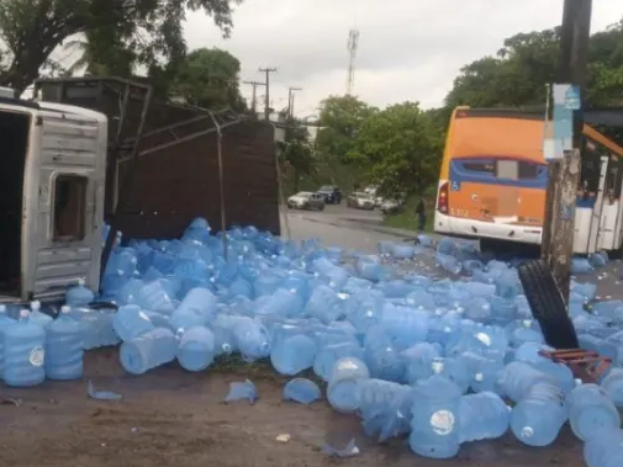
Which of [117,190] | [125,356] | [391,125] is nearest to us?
[125,356]

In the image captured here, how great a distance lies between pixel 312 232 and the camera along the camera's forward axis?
2493 centimetres

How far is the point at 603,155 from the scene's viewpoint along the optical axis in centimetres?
1771

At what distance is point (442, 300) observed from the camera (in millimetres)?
10009

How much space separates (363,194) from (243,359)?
58.5 metres

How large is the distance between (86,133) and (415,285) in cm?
472

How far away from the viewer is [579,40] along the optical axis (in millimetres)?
7363

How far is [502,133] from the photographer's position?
17310 millimetres

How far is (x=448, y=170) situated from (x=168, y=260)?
8.38m

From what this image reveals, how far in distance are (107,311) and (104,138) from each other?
1.81m

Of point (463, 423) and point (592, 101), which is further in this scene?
point (592, 101)

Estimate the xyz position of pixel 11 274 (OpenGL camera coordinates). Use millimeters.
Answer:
(-3071, -417, -8705)

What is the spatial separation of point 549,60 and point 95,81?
32.1 m

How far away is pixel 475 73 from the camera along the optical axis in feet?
167

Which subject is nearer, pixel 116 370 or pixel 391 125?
pixel 116 370

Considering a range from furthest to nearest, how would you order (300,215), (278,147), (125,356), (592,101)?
(300,215) → (278,147) → (592,101) → (125,356)

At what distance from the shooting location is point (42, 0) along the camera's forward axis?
16297mm

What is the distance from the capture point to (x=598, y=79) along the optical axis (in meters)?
33.5

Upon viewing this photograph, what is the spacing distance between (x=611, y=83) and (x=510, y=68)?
38.0ft

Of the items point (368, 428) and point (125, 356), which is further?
point (125, 356)

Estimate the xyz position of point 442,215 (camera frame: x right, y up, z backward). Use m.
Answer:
(2.72, 0.38, -18.05)

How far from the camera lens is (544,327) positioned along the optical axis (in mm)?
6902

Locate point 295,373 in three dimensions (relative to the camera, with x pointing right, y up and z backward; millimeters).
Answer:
(-129, -1121, -6842)
